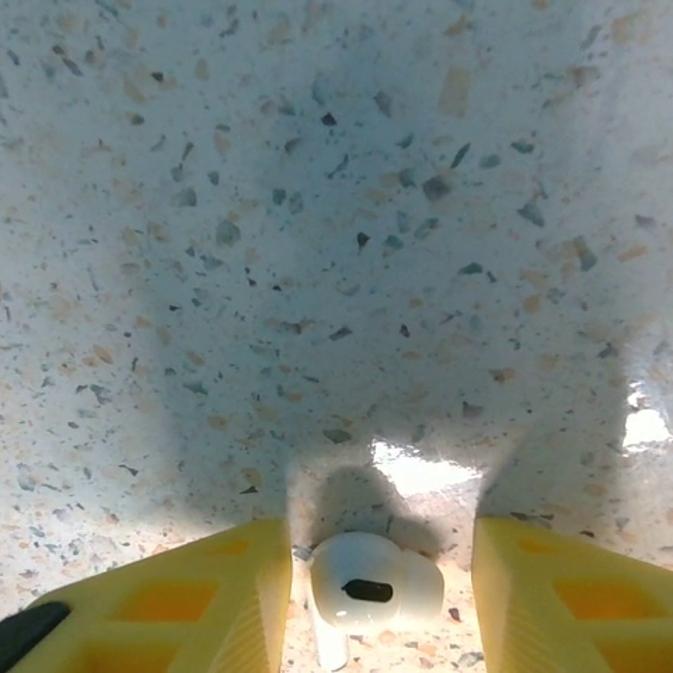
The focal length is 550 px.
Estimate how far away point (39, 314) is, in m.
0.085
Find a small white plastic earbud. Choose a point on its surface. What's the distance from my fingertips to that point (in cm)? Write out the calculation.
Where the fingertips would meet: pixel (380, 546), depth ~ 9.3 cm
Small white plastic earbud: pixel (372, 585), depth ~ 9.1 cm
Ahead = object depth - fingertip depth = 9.1 - 9.3 = -0.2 cm
Right of the fingertips ~ -0.1 cm
Down from the fingertips ~ 0.6 cm
Distance = sqrt(ahead**2 + right**2 + down**2) = sqrt((-0.2)**2 + (-0.1)**2 + 0.6**2) = 0.6 cm
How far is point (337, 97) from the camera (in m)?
0.067
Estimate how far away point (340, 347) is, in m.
0.081
